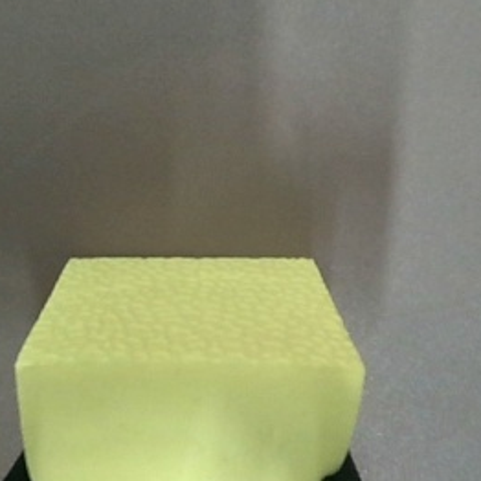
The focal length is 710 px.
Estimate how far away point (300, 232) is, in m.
0.177
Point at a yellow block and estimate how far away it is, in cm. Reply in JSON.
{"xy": [190, 384], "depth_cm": 12.3}
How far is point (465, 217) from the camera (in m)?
0.176
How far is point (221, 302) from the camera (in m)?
0.148
